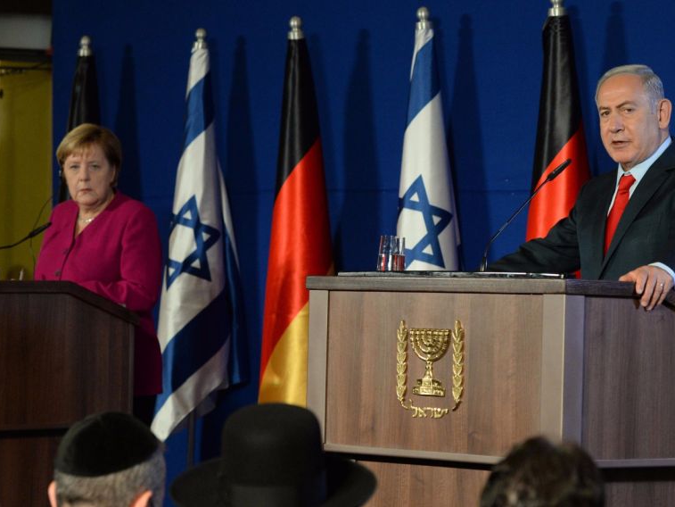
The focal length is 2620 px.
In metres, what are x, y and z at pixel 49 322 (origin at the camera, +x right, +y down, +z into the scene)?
(-0.86, 0.21, 7.82)

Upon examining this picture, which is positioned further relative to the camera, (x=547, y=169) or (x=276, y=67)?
(x=276, y=67)

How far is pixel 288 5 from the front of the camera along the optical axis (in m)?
11.7

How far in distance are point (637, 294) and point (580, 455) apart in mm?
3284

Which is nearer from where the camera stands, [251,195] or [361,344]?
[361,344]

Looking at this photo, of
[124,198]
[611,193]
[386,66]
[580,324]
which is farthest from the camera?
[386,66]

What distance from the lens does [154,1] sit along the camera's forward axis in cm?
1261

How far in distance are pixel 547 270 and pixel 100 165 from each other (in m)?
1.98

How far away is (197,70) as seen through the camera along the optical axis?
11.5 m

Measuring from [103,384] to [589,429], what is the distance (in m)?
2.81

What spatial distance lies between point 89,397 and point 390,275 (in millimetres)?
2182

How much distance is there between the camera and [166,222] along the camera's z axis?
40.8 ft

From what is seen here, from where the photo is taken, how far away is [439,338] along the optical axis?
5.82m

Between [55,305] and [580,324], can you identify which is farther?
[55,305]

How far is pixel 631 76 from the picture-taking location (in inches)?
291

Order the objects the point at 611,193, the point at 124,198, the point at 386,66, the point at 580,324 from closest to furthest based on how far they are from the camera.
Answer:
the point at 580,324
the point at 611,193
the point at 124,198
the point at 386,66

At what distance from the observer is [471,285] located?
5.77 meters

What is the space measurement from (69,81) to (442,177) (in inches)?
139

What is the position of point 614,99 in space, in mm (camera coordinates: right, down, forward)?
(784, -435, 7418)

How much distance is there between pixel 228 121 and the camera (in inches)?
470

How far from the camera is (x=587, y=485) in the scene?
246 centimetres

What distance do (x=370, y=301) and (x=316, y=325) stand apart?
0.21 metres

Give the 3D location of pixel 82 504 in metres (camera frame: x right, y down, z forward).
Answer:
(-0.33, 0.32, 3.36)
